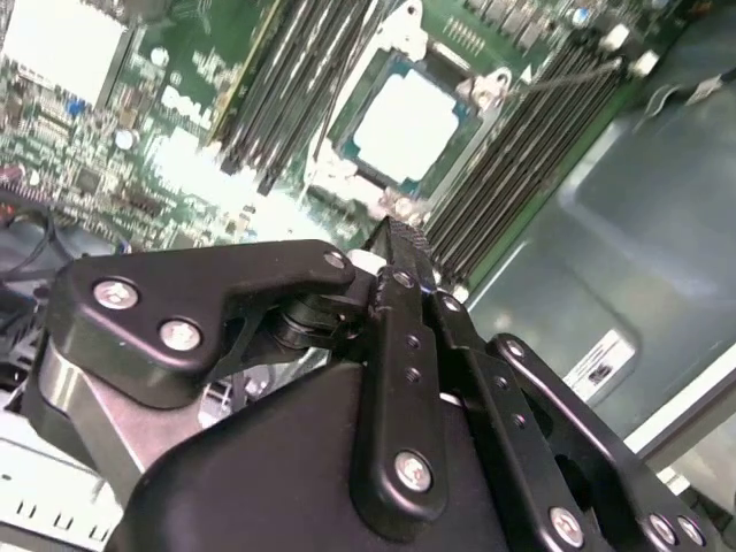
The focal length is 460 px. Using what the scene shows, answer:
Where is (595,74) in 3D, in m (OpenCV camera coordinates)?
(0.117, -0.102, 0.231)

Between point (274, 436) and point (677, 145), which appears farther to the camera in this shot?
point (677, 145)

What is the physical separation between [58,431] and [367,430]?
54mm

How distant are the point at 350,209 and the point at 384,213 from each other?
0.79 inches

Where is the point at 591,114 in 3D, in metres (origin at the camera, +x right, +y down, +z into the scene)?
(0.120, -0.084, 0.241)

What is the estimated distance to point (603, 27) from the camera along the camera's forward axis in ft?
0.69

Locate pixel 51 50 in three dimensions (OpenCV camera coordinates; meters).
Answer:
(-0.149, -0.106, 0.213)

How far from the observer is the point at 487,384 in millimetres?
95

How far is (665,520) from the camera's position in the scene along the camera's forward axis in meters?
0.09

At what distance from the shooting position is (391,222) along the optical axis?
0.17 metres

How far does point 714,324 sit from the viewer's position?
0.14 m

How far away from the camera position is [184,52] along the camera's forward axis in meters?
0.22

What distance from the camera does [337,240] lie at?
268 mm

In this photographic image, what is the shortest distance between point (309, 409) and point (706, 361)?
0.12m

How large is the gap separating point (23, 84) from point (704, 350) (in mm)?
313

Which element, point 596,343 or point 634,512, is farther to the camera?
point 596,343

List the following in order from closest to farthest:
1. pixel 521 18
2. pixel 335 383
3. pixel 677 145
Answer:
1. pixel 335 383
2. pixel 677 145
3. pixel 521 18

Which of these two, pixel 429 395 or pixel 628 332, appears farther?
pixel 628 332

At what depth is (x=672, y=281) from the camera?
0.17 m

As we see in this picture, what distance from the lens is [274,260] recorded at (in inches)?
4.05

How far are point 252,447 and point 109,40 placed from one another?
22.7 cm

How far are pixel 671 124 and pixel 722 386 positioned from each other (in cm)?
13.5

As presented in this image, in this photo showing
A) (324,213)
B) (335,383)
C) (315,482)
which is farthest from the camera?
(324,213)
